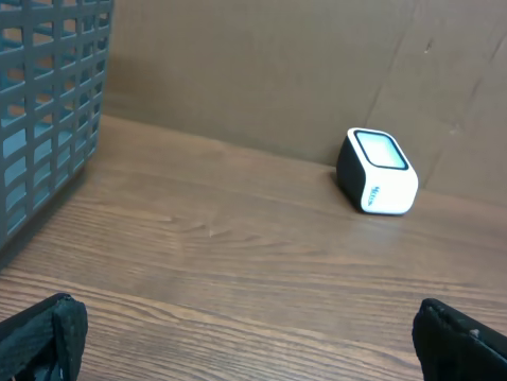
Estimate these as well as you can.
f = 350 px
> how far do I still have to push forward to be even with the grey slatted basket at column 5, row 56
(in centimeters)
Still 14.7 centimeters.
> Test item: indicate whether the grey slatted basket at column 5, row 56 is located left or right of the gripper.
From what I can see, left.
